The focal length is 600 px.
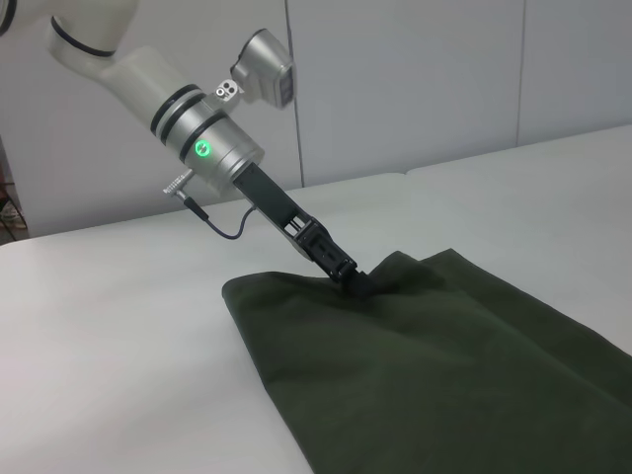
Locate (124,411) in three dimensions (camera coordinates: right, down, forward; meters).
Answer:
(-0.144, 0.127, 0.442)

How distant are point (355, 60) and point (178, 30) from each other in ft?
0.828

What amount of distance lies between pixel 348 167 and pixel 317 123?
87 millimetres

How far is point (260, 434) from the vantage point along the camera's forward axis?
0.408 metres

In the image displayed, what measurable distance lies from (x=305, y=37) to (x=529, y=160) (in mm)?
391

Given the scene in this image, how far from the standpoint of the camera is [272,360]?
1.556 ft

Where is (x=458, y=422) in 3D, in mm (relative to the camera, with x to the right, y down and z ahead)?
(91, 122, 400)

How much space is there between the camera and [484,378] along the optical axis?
1.446 ft

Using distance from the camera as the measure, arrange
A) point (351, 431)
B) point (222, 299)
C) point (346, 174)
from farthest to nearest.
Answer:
point (346, 174), point (222, 299), point (351, 431)

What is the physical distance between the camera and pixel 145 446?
1.328 feet

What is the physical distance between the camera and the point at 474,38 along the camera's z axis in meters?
0.921

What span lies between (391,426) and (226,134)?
26.8 centimetres

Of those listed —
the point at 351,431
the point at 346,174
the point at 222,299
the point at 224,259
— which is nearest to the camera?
the point at 351,431

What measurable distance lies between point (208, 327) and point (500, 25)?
673mm

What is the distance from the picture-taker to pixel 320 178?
3.042ft

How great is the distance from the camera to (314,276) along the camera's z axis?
0.625 m

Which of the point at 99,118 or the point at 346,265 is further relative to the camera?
the point at 99,118

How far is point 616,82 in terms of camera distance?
3.403ft

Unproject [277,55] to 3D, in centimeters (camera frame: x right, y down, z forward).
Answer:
(-3.8, -15.9, 52.1)

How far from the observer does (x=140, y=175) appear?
2.763ft

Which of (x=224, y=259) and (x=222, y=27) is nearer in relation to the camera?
(x=224, y=259)

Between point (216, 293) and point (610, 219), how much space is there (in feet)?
1.499

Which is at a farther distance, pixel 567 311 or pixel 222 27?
pixel 222 27
